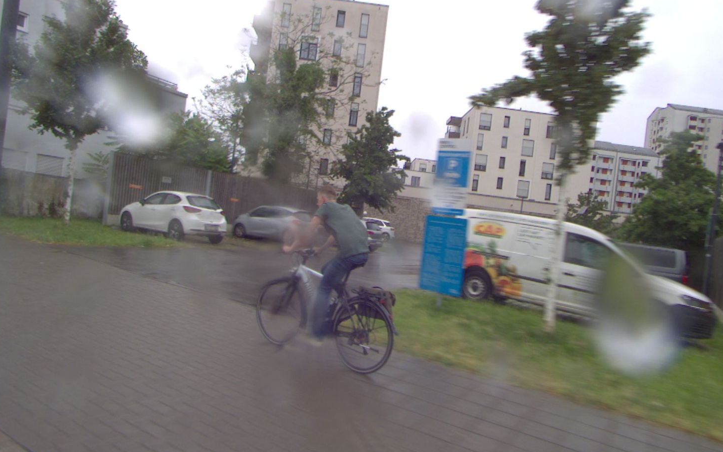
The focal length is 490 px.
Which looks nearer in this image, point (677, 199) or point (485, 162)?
point (677, 199)

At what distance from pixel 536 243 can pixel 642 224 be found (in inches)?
559

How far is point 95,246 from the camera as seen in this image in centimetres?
1184

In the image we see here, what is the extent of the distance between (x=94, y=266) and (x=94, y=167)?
36.1ft

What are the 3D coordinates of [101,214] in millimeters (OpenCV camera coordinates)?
(-9702, -396, 18317)

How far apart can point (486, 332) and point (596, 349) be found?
1371 millimetres

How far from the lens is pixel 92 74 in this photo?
13.4m

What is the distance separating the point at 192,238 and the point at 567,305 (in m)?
13.1

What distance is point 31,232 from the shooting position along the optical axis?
41.7 ft

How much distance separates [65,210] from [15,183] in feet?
5.75

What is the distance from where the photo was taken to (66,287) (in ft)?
23.2

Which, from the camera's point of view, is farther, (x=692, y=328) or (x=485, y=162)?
(x=485, y=162)

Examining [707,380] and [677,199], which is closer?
[707,380]

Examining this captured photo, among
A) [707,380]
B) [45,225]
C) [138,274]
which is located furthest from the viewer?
[45,225]

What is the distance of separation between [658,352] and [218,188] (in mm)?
17591

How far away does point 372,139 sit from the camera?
25641 mm

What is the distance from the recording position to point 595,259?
8.51m

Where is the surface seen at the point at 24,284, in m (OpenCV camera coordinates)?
(-4.78, 0.80, 6.96)

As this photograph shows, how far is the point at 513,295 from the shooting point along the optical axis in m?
9.18

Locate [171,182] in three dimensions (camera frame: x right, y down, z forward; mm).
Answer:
(-7256, -1608, 18797)

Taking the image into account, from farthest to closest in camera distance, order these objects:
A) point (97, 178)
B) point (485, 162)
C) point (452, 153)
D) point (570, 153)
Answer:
point (452, 153)
point (485, 162)
point (97, 178)
point (570, 153)

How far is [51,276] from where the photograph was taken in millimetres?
7688

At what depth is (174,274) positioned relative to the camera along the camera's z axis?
918cm
